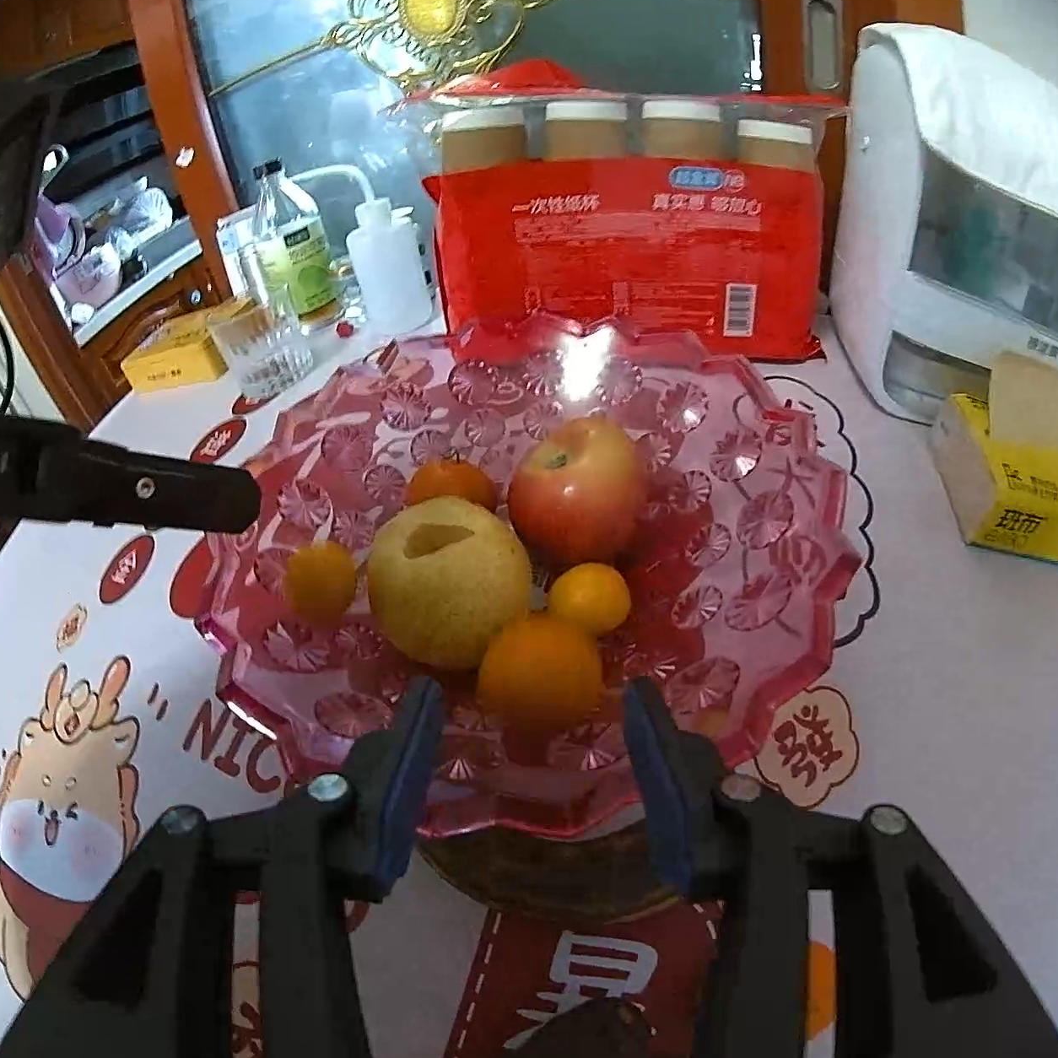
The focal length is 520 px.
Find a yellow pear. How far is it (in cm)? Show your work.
Position in the image: (447, 573)
Opposite edges: (389, 640), (499, 520)
Size in the image = sqrt((499 - 389)^2 + (640 - 520)^2) = 163 px
Actual size ≈ 6.3 cm
Distance = focal length * actual size / size in the image = 520 * 6.3 / 163 = 20.1 cm
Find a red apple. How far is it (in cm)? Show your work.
Position in the image: (579, 489)
Opposite edges: (540, 551), (623, 432)
Size in the image = sqrt((623 - 540)^2 + (551 - 432)^2) = 145 px
Actual size ≈ 6.4 cm
Distance = focal length * actual size / size in the image = 520 * 6.4 / 145 = 23.0 cm
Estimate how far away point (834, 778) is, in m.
0.17
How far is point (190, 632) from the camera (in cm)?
25.4
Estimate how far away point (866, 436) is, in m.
0.29
